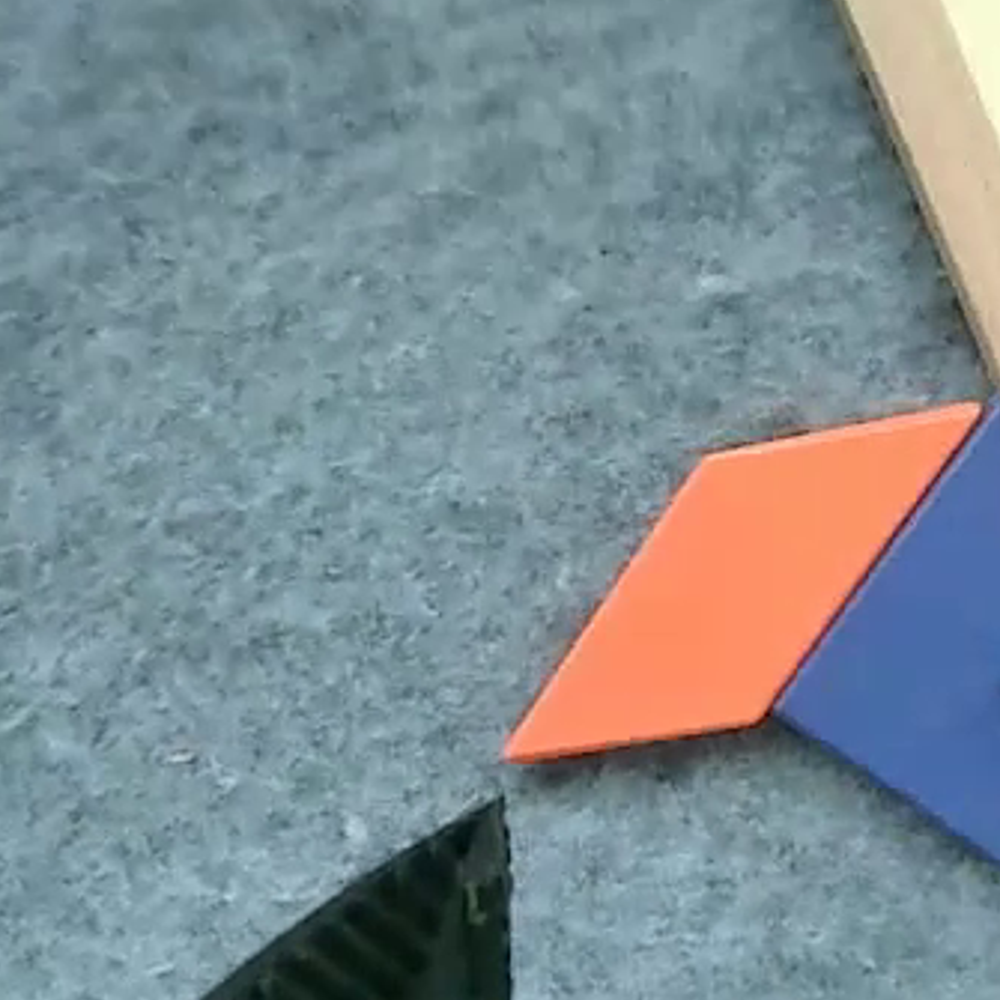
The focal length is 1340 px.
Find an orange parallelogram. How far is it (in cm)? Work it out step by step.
Position in the image: (771, 532)
Edge pixels: (657, 520), (819, 636)
Span in pixels = √((819 − 657)² + (636 − 520)²) = 199 px
Real span ≈ 2.5 cm
Distance from the camera = focal length × real span ÷ span in pixels = 1340 × 2.5 ÷ 199 = 16.8 cm
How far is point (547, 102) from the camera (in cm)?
17.3
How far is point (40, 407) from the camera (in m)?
0.19
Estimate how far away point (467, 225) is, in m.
0.18
